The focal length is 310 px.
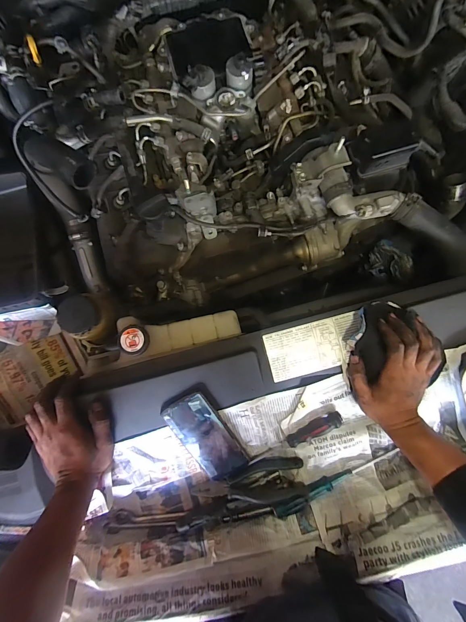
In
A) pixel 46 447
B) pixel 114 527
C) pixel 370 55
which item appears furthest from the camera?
pixel 370 55

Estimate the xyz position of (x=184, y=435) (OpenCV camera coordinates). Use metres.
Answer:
(-0.080, 0.203, 0.502)

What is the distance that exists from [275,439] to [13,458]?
51.5cm

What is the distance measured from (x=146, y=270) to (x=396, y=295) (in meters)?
0.478

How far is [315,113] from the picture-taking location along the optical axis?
666 millimetres

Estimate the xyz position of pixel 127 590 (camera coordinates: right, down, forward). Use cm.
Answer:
(-16.4, 43.6, 47.7)

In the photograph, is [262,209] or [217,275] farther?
[217,275]

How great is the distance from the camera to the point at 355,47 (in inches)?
26.12

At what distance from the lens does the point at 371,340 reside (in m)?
0.467

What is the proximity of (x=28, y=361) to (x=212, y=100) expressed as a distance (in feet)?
2.224

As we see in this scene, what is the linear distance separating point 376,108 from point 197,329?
26.28 inches

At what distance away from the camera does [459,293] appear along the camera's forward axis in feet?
1.590

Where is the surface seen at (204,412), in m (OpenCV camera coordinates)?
(-0.046, 0.163, 0.492)

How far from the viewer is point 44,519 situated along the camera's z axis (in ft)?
1.341

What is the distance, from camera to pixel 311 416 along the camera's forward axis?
520 millimetres

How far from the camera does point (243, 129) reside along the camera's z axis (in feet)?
2.268

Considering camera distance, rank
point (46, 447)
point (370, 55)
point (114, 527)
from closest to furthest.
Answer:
1. point (46, 447)
2. point (114, 527)
3. point (370, 55)

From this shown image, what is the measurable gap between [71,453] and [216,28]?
881mm

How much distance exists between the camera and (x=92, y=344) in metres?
0.597

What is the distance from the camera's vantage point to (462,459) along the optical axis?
16.45 inches

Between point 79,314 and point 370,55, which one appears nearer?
point 79,314

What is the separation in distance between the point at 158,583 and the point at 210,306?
497 millimetres

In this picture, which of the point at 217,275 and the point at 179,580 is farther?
the point at 217,275
